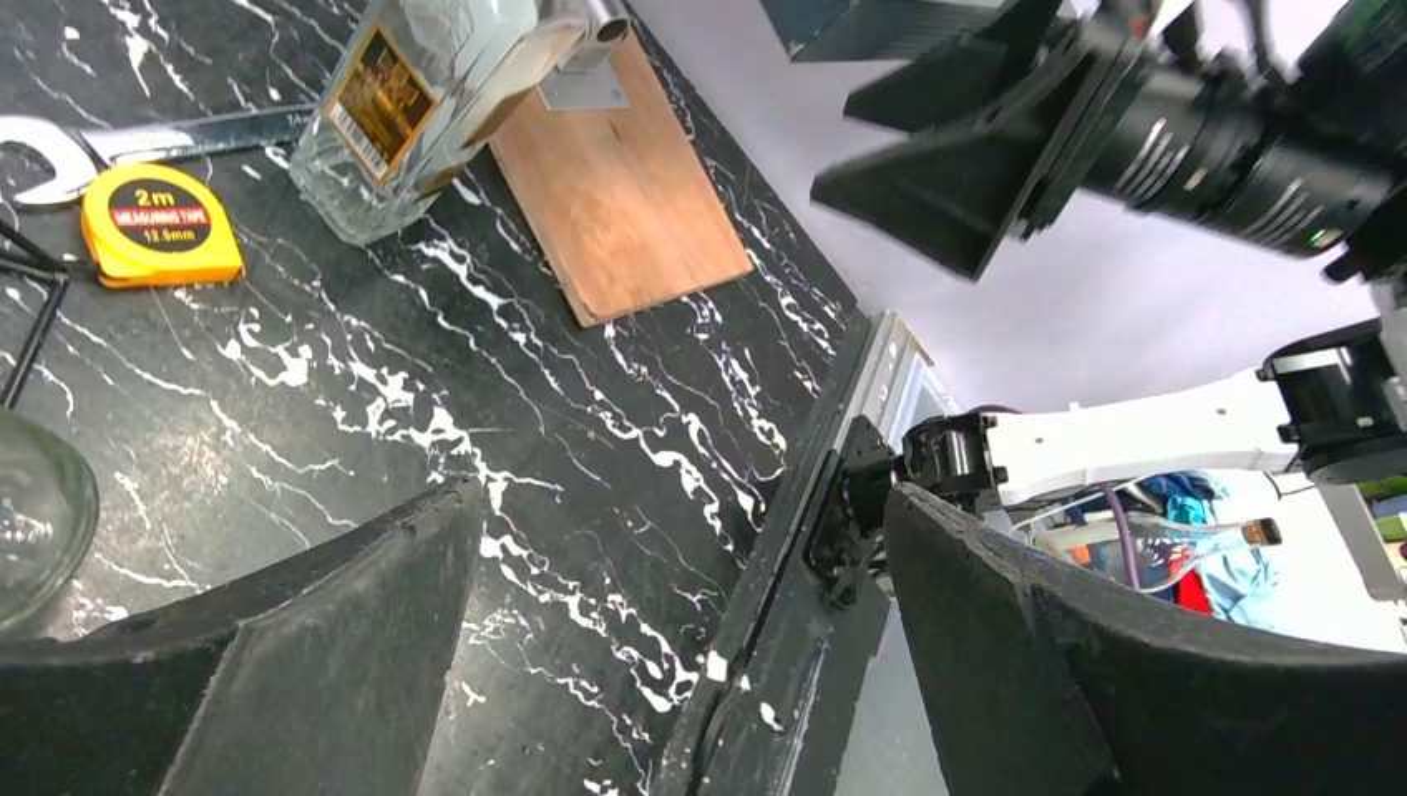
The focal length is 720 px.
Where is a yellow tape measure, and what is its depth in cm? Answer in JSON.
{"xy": [158, 232], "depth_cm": 33.2}
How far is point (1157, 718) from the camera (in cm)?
6.2
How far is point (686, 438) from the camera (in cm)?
55.9
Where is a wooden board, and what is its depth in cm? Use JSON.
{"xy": [603, 169], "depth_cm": 57.7}
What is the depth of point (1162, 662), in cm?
6.1
